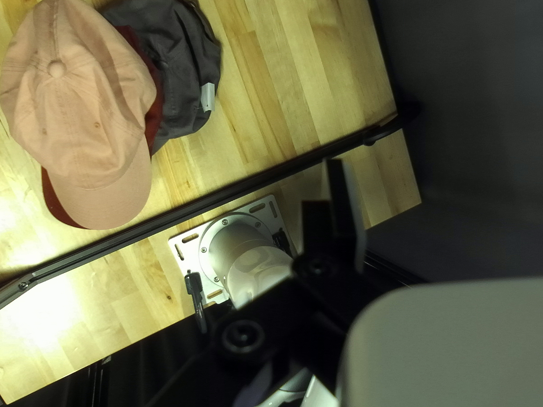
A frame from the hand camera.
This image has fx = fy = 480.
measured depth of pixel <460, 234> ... 806 mm.
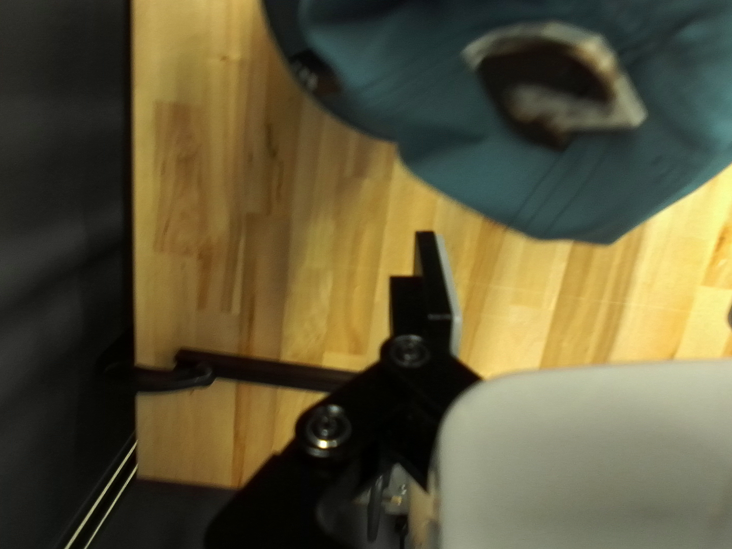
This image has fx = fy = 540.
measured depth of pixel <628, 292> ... 539 mm.
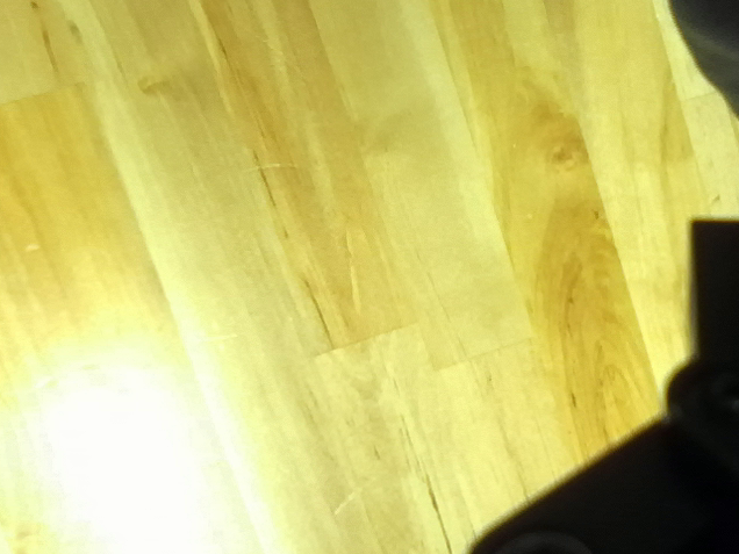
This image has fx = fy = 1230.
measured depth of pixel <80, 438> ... 526 mm.
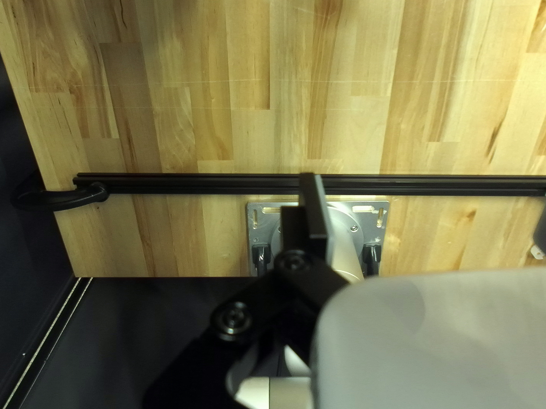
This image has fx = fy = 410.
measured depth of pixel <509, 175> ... 514 mm.
